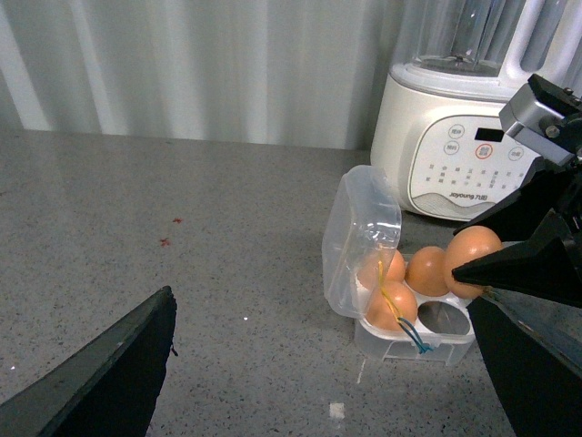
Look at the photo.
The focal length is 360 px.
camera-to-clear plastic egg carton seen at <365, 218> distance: 21.4cm.
